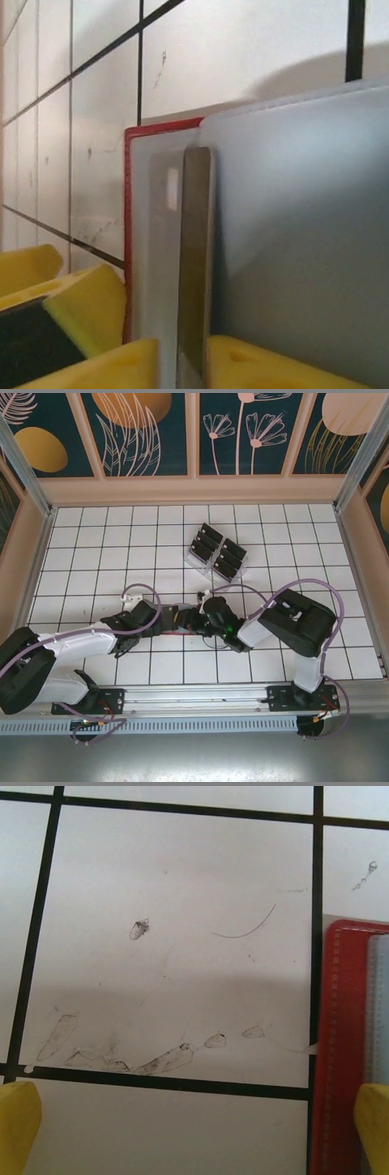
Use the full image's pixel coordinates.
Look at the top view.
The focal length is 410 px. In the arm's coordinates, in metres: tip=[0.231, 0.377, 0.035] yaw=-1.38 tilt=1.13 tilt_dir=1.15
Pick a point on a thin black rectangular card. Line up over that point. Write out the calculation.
Thin black rectangular card: pixel (195, 256)
Going straight down, the gripper lands at: (262, 344)
Gap right in the image ~ -0.013 m
Gap up in the image ~ 0.023 m
Image right, in the arm's axes = (cos(yaw), sin(yaw)) = (cos(-1.38), sin(-1.38)) = (0.190, -0.982)
Image up, in the arm's axes = (-sin(yaw), cos(yaw)) = (0.982, 0.190)
Move = gap right * image right + gap up * image up = -0.013 * (0.190, -0.982) + 0.023 * (0.982, 0.190) = (0.020, 0.017) m
Target = tip + move = (0.231, 0.377) + (0.020, 0.017) = (0.251, 0.394) m
Length of the move = sqrt(0.020**2 + 0.017**2) = 0.026 m
Lined up before the move (within 0.02 m)? 0.026 >= 0.02, so no
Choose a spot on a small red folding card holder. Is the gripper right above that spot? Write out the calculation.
Small red folding card holder: pixel (320, 245)
Going straight down, the gripper lands at: (262, 344)
Gap right in the image ~ 0.025 m
Gap up in the image ~ 0.025 m
Image right, in the arm's axes = (cos(yaw), sin(yaw)) = (cos(-1.38), sin(-1.38)) = (0.190, -0.982)
Image up, in the arm's axes = (-sin(yaw), cos(yaw)) = (0.982, 0.190)
Move = gap right * image right + gap up * image up = 0.025 * (0.190, -0.982) + 0.025 * (0.982, 0.190) = (0.029, -0.020) m
Target = tip + move = (0.231, 0.377) + (0.029, -0.020) = (0.260, 0.357) m
Length of the move = sqrt(0.029**2 + (-0.020)**2) = 0.035 m
Lined up (within 0.02 m)? 0.035 >= 0.02, so no
